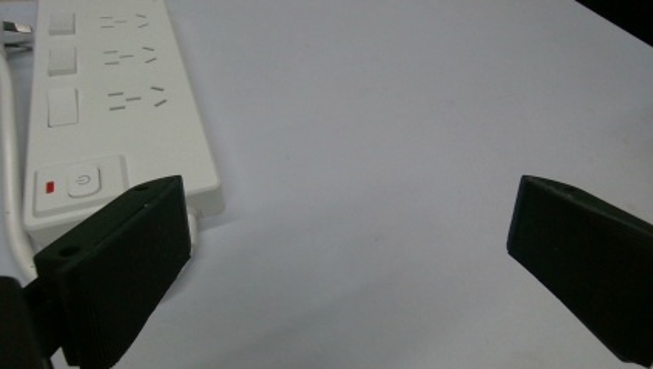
Would you say the power button lies more than 10 centimeters from where the camera is? yep
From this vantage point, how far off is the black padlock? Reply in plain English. This photo doesn't show any black padlock.
how far point 570,317 from point 501,315
Reply in plain English. From point 570,317 to point 501,315 it is 4.2 centimeters.
Work out how far point 388,263 is from point 287,254. Reply in plain English. Measured point to point, point 388,263 and point 287,254 are 5.6 centimeters apart.
